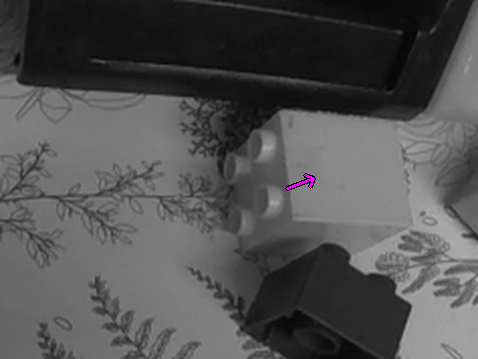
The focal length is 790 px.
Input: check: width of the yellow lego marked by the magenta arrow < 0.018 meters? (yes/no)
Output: No.
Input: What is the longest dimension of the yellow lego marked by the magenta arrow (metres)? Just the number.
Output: 0.050
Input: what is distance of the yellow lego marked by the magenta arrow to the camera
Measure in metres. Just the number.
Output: 0.209
